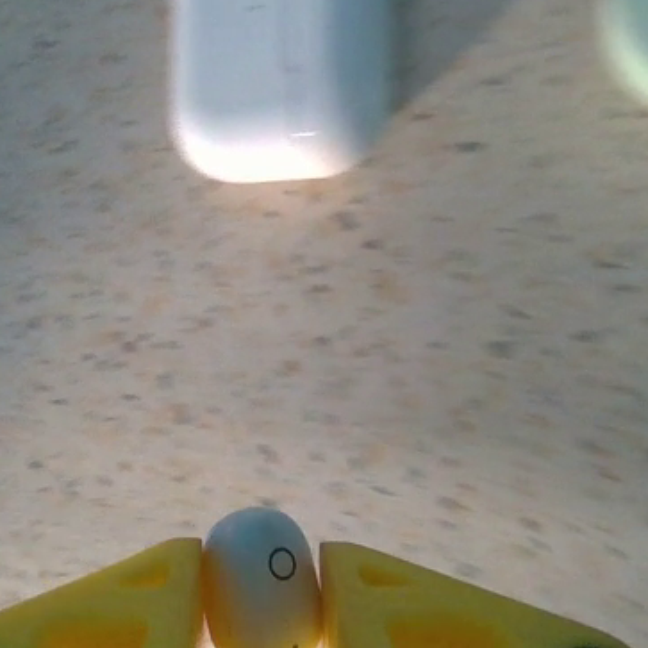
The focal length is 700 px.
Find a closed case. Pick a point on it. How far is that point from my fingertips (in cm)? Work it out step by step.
Where the fingertips would meet: at (264, 579), depth ≈ 9.3 cm
Closed case: at (284, 36), depth ≈ 12.7 cm
Ahead = object depth − fingertip depth = 12.7 − 9.3 = 3.4 cm
Right of the fingertips ≈ 0.4 cm
Down from the fingertips ≈ -8.6 cm
Straight-line distance = √(ahead² + right² + down²) = √(3.4² + 0.4² + (-8.6)²) = 9.3 cm
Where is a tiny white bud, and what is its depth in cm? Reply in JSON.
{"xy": [261, 581], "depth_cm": 8.7}
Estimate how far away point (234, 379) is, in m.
0.154
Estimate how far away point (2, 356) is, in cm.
18.0
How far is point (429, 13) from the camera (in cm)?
13.7
